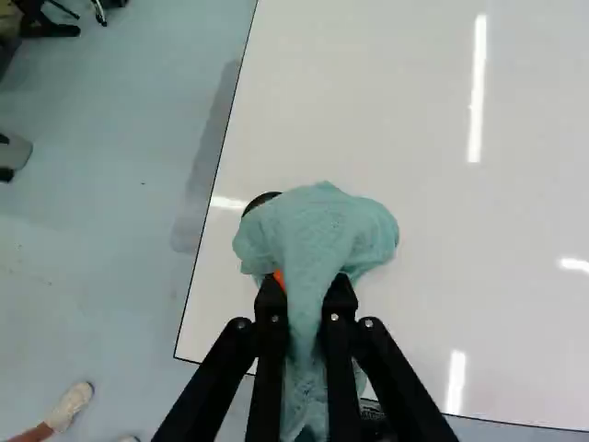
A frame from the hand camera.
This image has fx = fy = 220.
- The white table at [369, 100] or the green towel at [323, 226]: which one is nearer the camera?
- the green towel
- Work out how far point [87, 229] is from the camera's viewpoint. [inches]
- approx. 46 in
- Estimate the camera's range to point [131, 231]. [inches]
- approx. 45 in
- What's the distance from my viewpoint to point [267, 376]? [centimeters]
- approx. 10 cm
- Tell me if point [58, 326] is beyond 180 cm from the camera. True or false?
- false
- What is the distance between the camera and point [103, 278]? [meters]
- approx. 1.12 m
